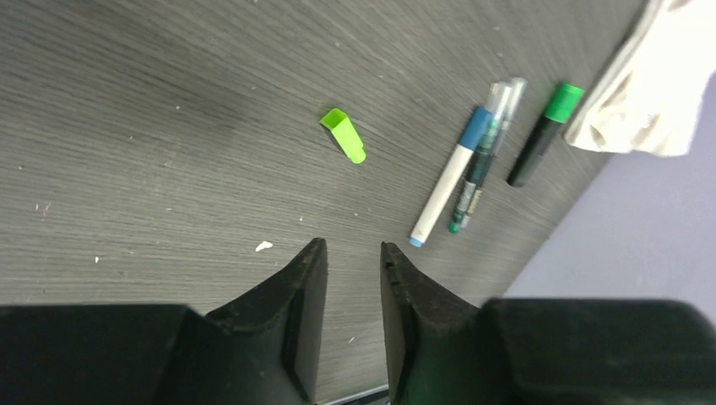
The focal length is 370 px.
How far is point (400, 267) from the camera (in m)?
0.108
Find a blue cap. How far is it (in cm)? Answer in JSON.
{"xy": [473, 132], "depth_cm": 27.1}
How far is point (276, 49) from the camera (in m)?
0.158
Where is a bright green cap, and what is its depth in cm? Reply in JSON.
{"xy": [336, 121], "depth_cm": 18.7}
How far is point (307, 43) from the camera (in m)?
0.165
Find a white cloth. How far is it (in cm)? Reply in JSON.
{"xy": [637, 116], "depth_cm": 43.3}
